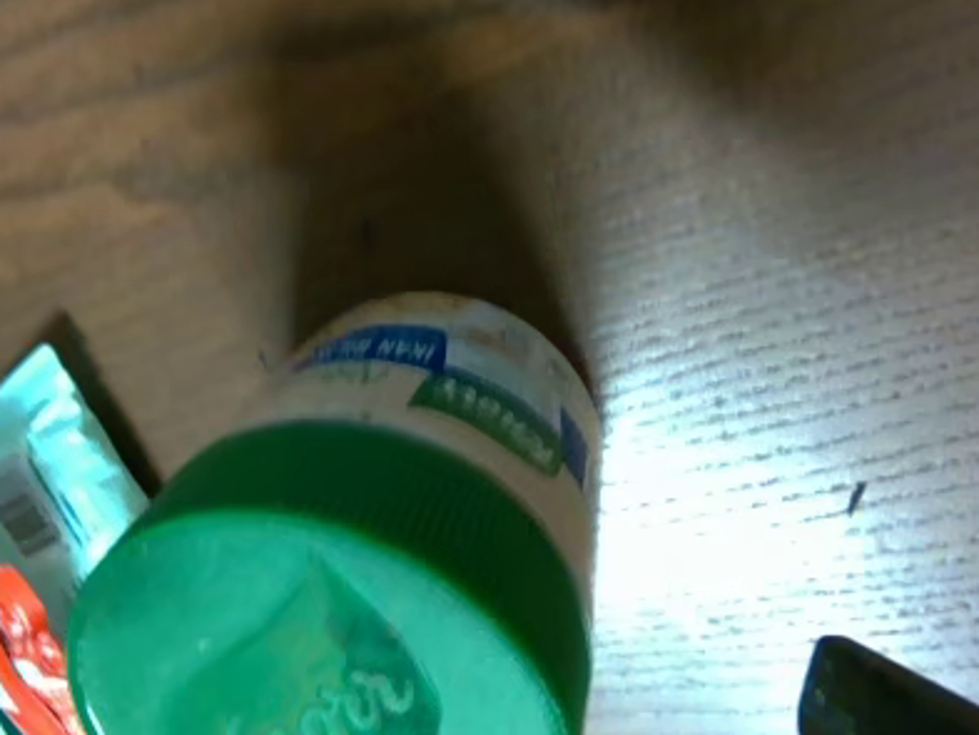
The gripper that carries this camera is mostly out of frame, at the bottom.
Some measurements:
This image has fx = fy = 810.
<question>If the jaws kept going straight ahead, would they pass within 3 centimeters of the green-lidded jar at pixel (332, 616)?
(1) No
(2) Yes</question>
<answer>2</answer>
